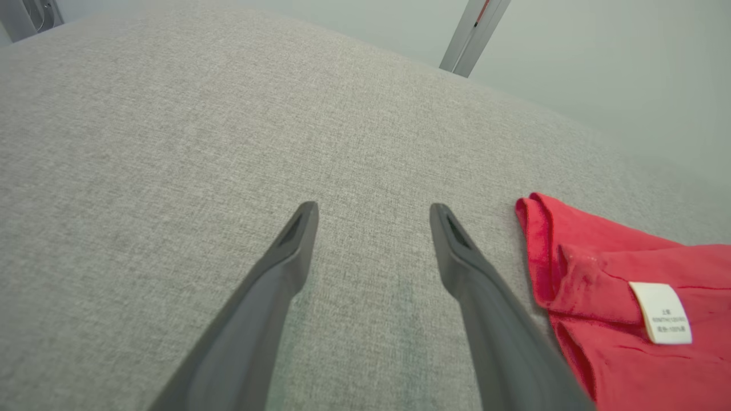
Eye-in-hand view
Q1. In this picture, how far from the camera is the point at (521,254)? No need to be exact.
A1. 163 mm

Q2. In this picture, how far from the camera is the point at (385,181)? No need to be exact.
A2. 172 mm

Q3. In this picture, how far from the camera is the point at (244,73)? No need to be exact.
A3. 209 mm

